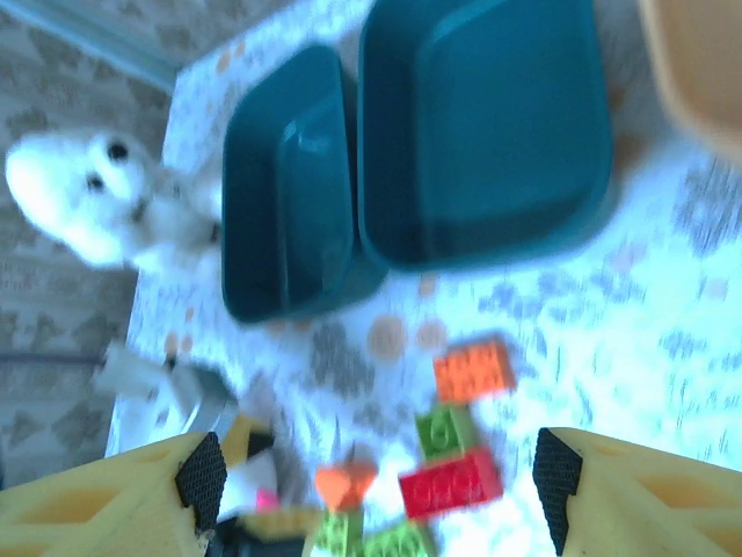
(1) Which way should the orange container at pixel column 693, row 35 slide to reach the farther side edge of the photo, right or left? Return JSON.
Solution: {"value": "left"}
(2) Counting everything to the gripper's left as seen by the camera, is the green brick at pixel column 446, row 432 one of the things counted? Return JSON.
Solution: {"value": "no"}
